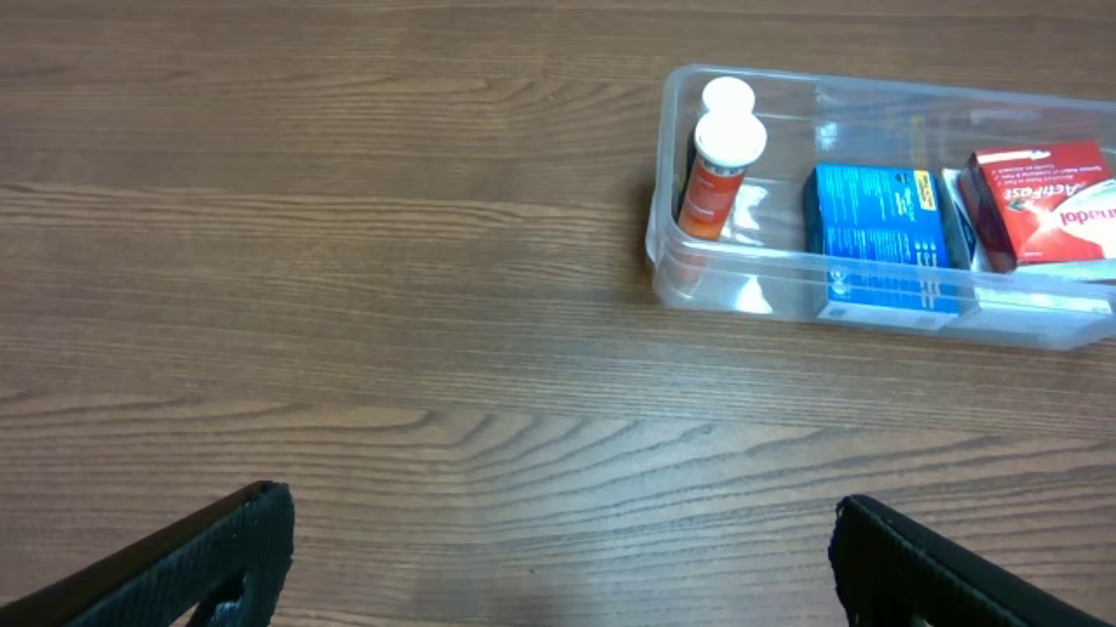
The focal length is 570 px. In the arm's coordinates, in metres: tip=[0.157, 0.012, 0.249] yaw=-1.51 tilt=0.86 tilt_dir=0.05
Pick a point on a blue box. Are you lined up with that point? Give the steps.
Blue box: pixel (874, 206)
Spot straight below the gripper: (551, 544)
Offset right in the picture ≈ 0.219 m
Offset up in the picture ≈ 0.215 m
Picture right, in the arm's axes = (cos(yaw), sin(yaw)) = (cos(-1.51), sin(-1.51)) = (0.061, -0.998)
Picture up, in the arm's axes = (-sin(yaw), cos(yaw)) = (0.998, 0.061)
Move = offset right × picture right + offset up × picture up = 0.219 × (0.061, -0.998) + 0.215 × (0.998, 0.061) = (0.228, -0.205) m
New position = tip + move = (0.157, 0.012) + (0.228, -0.205) = (0.385, -0.193) m
Distance to move = √(0.228² + (-0.205)²) = 0.307 m
Lined up (within 0.02 m)? 0.307 ≥ 0.02, so no
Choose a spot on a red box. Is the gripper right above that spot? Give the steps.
Red box: pixel (1043, 202)
Spot straight below the gripper: (551, 544)
Offset right in the picture ≈ 0.296 m
Offset up in the picture ≈ 0.191 m
Picture right, in the arm's axes = (cos(yaw), sin(yaw)) = (cos(-1.51), sin(-1.51)) = (0.061, -0.998)
Picture up, in the arm's axes = (-sin(yaw), cos(yaw)) = (0.998, 0.061)
Move = offset right × picture right + offset up × picture up = 0.296 × (0.061, -0.998) + 0.191 × (0.998, 0.061) = (0.209, -0.284) m
New position = tip + move = (0.157, 0.012) + (0.209, -0.284) = (0.366, -0.272) m
Distance to move = √(0.209² + (-0.284)²) = 0.353 m
Lined up (within 0.02 m)? 0.353 ≥ 0.02, so no
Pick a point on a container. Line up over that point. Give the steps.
Container: pixel (843, 121)
Spot straight below the gripper: (551, 544)
Offset right in the picture ≈ 0.190 m
Offset up in the picture ≈ 0.259 m
Picture right, in the arm's axes = (cos(yaw), sin(yaw)) = (cos(-1.51), sin(-1.51)) = (0.061, -0.998)
Picture up, in the arm's axes = (-sin(yaw), cos(yaw)) = (0.998, 0.061)
Move = offset right × picture right + offset up × picture up = 0.190 × (0.061, -0.998) + 0.259 × (0.998, 0.061) = (0.270, -0.174) m
New position = tip + move = (0.157, 0.012) + (0.270, -0.174) = (0.427, -0.162) m
Distance to move = √(0.270² + (-0.174)²) = 0.321 m
Lined up to begin with (within 0.02 m)? 0.321 ≥ 0.02, so no
